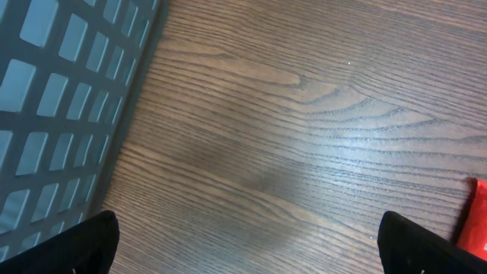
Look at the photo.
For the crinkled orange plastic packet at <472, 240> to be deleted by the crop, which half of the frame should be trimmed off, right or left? right
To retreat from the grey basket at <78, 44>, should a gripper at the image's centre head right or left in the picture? right
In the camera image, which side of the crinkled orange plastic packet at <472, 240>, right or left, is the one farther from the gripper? right
